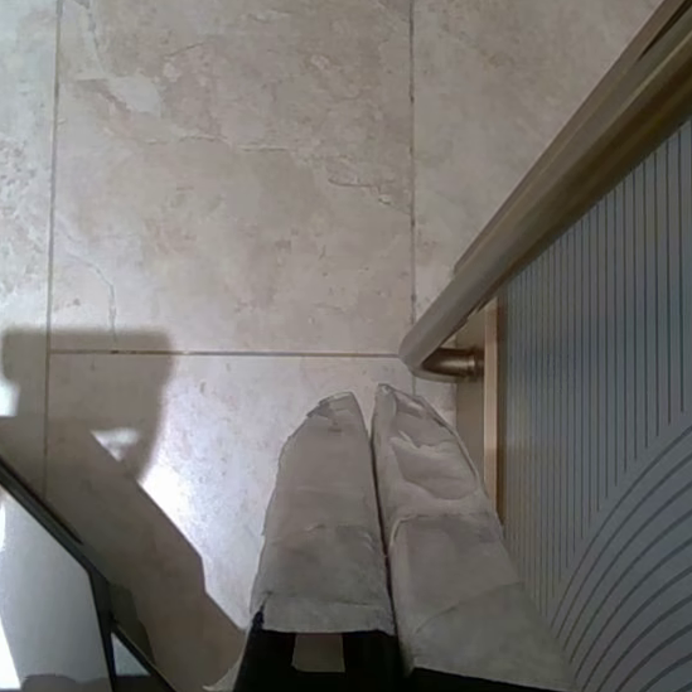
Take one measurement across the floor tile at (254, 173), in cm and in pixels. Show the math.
Physical size ≈ 32.1 cm
Endpoints: (57, 173), (409, 173)
Size in pixels = 409 − 57 = 352 px
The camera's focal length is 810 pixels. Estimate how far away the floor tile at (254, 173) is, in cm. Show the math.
Distance from the camera = focal length × physical size / size in pixels = 810 × 32.1 / 352 = 73.9 cm
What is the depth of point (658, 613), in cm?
37.1
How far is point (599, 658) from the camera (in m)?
0.43
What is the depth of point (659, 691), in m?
0.37
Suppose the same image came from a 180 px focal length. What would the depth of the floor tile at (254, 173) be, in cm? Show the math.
Distance from the camera = focal length × physical size / size in pixels = 180 × 32.1 / 352 = 16.4 cm
